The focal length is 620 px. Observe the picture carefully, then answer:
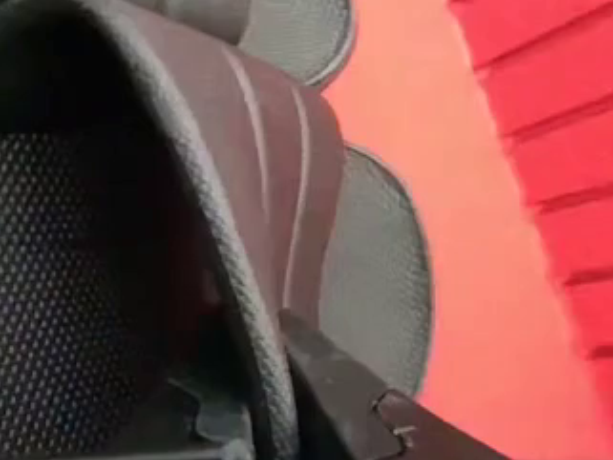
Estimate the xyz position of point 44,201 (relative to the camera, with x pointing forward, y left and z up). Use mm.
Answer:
(121, 54, 6)

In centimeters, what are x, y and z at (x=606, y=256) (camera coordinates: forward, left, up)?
(24.2, -10.6, -0.9)

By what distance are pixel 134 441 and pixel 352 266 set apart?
12.0cm

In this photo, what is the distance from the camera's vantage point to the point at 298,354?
0.085m

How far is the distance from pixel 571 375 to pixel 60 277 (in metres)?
0.195

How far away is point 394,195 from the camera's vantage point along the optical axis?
19.3 cm

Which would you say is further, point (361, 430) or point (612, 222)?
point (612, 222)

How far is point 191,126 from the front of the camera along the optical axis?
79 millimetres

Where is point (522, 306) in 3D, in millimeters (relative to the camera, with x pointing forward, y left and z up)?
(236, -75, -27)

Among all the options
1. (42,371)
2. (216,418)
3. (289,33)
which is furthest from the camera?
(289,33)

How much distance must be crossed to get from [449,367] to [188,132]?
0.490ft

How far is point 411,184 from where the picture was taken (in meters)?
0.215

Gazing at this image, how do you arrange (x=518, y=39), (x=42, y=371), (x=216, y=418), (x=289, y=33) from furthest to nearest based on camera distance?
(x=518, y=39), (x=289, y=33), (x=42, y=371), (x=216, y=418)

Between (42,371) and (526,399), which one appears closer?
(42,371)

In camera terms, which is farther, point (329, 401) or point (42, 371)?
point (42, 371)

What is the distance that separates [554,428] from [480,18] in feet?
0.507

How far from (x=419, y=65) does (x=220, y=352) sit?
0.179 meters

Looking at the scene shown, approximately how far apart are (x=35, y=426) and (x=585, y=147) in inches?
8.19

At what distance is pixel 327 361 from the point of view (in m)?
0.084

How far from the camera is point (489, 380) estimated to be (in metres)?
0.214

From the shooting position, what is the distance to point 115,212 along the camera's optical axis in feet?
0.423

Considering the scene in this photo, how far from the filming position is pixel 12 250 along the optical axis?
0.115 m

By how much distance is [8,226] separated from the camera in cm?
11.5
